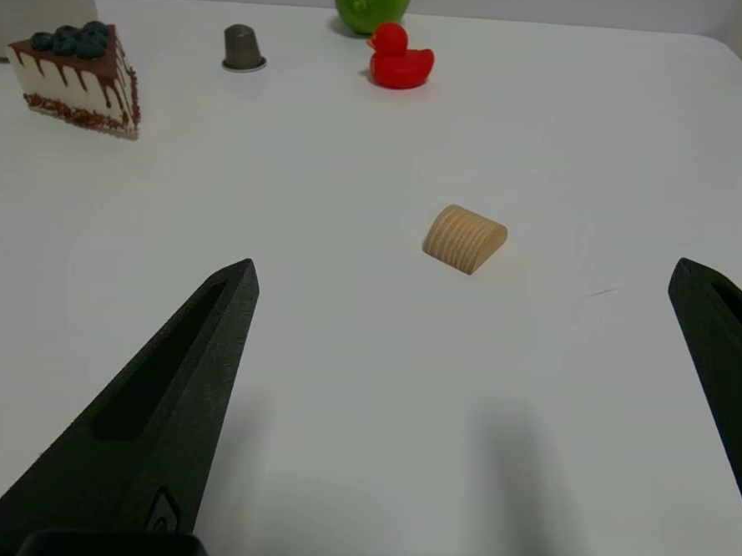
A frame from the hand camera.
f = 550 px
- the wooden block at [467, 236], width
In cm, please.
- 3.4 cm
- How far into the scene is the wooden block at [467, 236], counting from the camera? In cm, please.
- 27.2 cm
